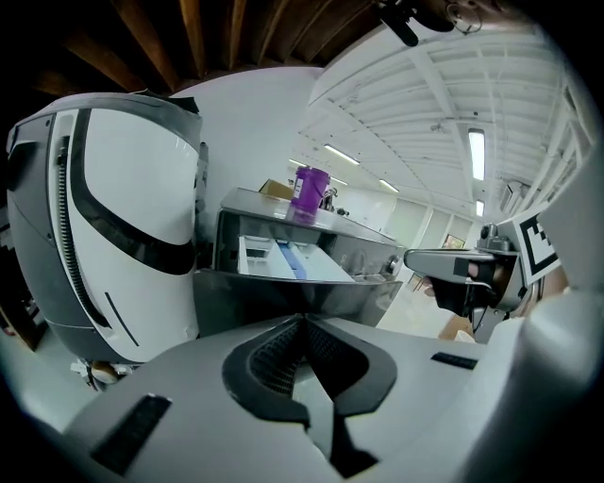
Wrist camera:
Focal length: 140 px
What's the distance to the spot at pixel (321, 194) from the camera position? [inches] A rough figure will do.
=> 25
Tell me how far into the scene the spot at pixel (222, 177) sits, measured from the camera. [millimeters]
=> 1272
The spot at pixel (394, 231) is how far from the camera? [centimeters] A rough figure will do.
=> 520
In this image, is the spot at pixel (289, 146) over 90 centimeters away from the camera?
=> Yes.
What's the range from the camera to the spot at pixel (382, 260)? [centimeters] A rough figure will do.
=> 37
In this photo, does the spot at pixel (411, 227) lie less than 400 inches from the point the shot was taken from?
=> Yes.
